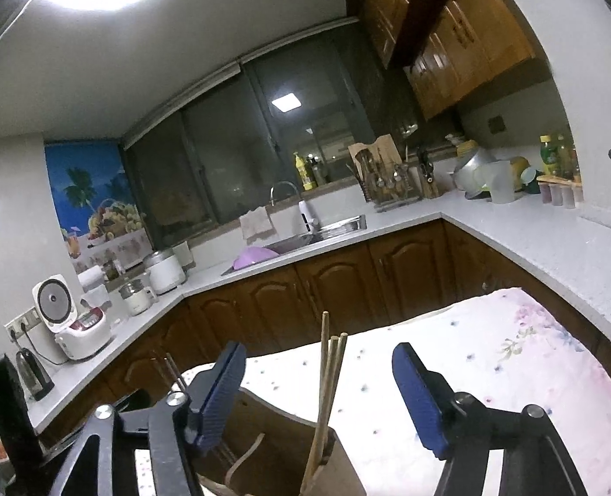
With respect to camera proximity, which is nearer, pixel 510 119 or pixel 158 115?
pixel 510 119

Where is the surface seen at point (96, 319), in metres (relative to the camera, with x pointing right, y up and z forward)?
(-0.978, -0.297, 0.939)

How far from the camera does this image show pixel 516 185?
2.783ft

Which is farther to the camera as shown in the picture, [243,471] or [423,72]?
[423,72]

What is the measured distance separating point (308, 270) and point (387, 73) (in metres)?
1.50

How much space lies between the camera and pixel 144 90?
1.51 metres

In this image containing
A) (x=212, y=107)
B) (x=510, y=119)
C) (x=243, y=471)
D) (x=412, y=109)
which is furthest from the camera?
(x=212, y=107)

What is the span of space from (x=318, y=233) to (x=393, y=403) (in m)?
1.32

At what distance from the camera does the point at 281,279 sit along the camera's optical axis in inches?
51.21

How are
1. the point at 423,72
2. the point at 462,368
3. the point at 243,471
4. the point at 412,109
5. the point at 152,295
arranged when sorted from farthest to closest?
the point at 412,109 → the point at 152,295 → the point at 423,72 → the point at 462,368 → the point at 243,471

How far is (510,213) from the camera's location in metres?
0.70

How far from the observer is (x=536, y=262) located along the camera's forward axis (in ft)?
1.28

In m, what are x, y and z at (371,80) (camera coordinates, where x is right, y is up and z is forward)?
(0.444, 1.202, 1.595)

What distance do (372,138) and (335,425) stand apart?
176.3 centimetres

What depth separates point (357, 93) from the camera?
1.64 m

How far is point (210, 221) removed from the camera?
208.5 cm

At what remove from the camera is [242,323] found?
4.633ft

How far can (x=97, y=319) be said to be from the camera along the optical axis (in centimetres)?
93.8

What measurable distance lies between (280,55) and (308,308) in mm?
1833

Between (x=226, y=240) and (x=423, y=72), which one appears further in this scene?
(x=226, y=240)

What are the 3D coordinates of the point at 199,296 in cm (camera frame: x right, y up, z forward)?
(-60.2, -26.6, 142.5)

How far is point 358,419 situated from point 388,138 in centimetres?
153.3

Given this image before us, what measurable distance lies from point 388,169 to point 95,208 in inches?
83.80
